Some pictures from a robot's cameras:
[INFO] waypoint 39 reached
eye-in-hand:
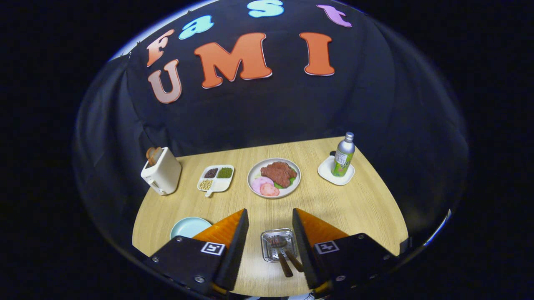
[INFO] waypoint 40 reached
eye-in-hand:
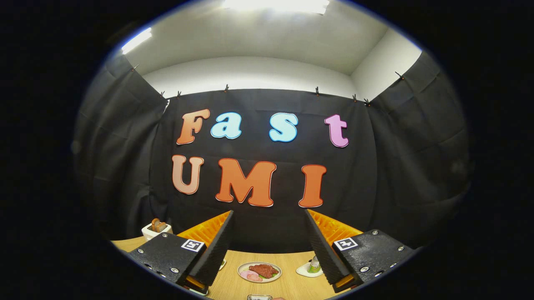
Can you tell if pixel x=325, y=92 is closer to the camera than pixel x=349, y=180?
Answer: no
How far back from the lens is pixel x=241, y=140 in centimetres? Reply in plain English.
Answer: About 84.5 centimeters.
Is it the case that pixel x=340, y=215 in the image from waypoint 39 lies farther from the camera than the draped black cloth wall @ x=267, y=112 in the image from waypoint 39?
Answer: no
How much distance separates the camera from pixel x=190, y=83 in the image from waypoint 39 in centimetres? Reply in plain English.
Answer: I'd say 51.5 centimeters.
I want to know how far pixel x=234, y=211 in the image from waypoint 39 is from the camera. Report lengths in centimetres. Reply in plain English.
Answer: I'd say 43.4 centimeters.
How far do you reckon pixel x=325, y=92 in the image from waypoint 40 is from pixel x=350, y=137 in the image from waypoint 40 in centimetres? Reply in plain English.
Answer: ~51.9 centimeters
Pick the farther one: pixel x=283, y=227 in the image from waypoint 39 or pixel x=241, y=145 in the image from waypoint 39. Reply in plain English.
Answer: I'd go with pixel x=241, y=145 in the image from waypoint 39.
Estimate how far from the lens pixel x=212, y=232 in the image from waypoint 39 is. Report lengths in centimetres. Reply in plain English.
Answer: Estimated at 8.8 centimeters.
